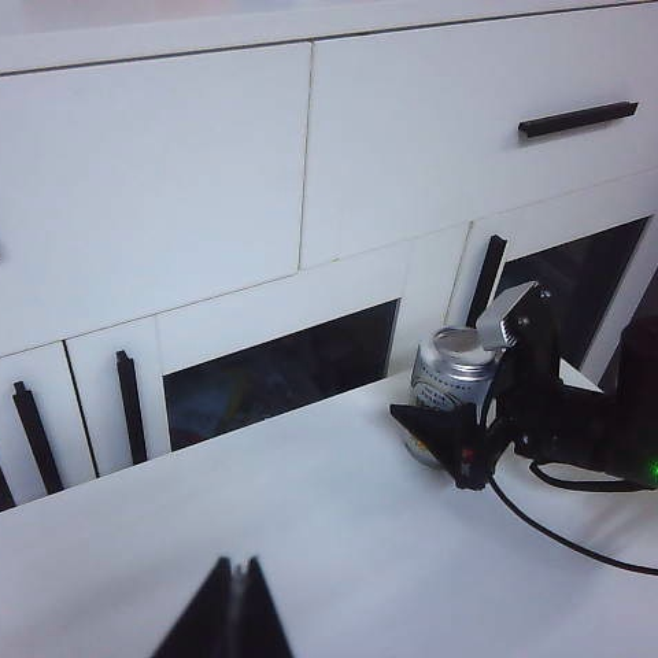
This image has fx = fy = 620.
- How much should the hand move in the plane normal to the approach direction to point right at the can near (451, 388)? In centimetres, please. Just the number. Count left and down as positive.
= -12, 19
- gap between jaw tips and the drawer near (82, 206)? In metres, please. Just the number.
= 0.36
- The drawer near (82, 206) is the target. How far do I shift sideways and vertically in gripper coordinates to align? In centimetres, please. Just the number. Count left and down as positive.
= 13, 5
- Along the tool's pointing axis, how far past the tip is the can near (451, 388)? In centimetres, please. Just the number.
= 33
